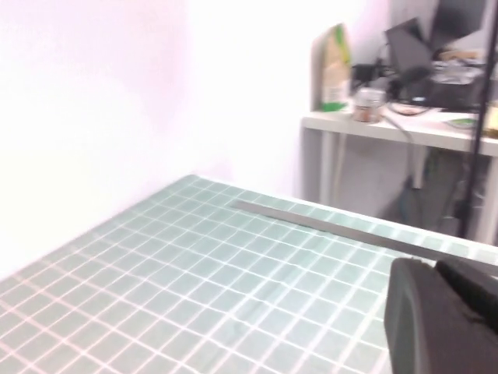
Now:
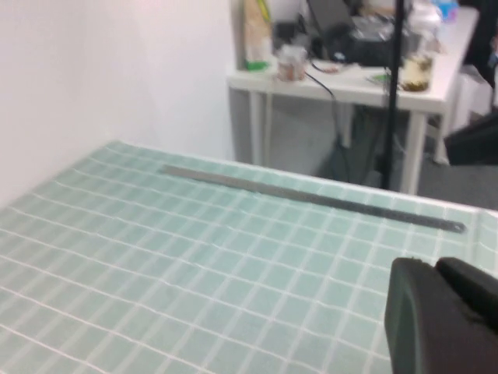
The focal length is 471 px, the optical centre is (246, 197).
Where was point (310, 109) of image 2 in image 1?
[383, 150]
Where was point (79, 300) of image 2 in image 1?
[151, 327]
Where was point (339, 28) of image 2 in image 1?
[419, 72]
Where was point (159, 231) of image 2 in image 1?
[229, 266]
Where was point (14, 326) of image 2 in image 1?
[90, 348]
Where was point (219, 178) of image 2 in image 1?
[290, 216]
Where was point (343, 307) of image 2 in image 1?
hidden
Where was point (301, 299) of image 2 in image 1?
[372, 348]
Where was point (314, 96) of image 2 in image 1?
[390, 138]
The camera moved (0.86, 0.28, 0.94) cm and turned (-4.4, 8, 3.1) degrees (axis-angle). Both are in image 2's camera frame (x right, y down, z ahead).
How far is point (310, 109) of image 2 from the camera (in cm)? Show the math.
In image 1: (383, 150)
Lens distortion: small
With the camera's turn undone = (383, 150) rotated by (4.4, -8, -3.1) degrees = (312, 110)
Shift in x = 312 - 310 = 2 px, too small to triangulate
Depth ≈ 200.7 cm
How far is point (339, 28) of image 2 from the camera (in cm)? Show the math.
In image 1: (419, 72)
Lens distortion: small
With the camera's turn undone = (419, 72) rotated by (4.4, -8, -3.1) degrees = (343, 31)
Shift in x = 343 - 339 = 4 px, too small to triangulate
Depth ≈ 163.7 cm
